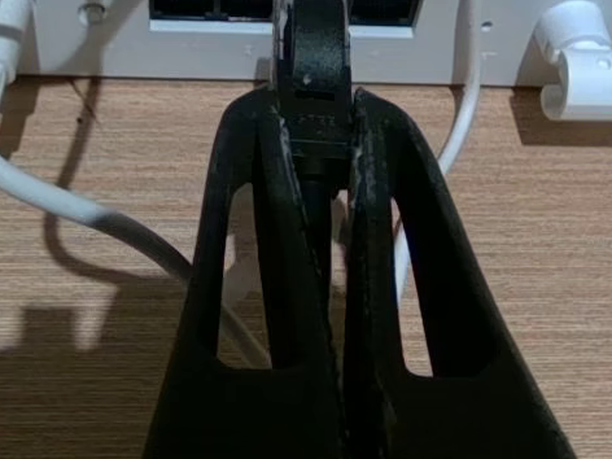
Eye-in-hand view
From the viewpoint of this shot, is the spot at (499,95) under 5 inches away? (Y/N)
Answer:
N
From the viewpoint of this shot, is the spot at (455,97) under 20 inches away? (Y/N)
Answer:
Y
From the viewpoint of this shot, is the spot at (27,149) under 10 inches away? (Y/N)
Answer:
Y
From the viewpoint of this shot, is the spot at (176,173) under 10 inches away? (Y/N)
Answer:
Y
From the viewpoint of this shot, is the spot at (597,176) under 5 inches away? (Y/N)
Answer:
N
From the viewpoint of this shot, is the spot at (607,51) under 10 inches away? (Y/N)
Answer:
Y
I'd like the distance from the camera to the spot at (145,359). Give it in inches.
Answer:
6.0
